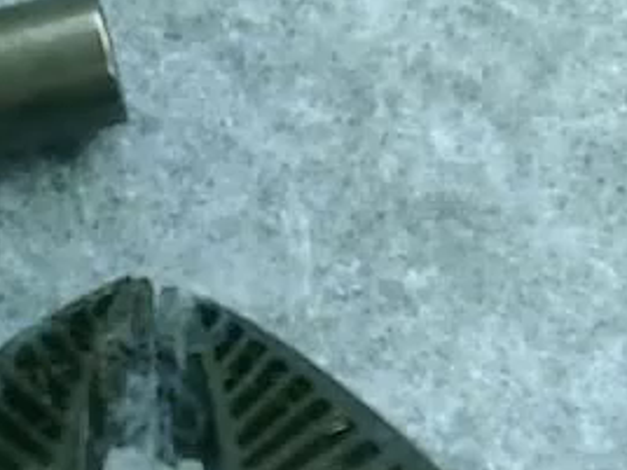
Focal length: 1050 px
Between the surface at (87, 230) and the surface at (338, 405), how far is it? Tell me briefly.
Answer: Roughly 4.8 centimetres in a straight line.
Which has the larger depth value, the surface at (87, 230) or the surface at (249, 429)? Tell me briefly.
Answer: The surface at (87, 230) sits farther back.
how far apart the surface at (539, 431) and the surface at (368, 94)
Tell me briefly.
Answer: Just about 5.0 centimetres.
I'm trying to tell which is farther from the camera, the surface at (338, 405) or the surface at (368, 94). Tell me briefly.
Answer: The surface at (368, 94) is deeper.
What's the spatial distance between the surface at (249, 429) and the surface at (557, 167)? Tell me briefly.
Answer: About 6.4 centimetres apart.
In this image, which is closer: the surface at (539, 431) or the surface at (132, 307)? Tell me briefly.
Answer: It's the surface at (132, 307).
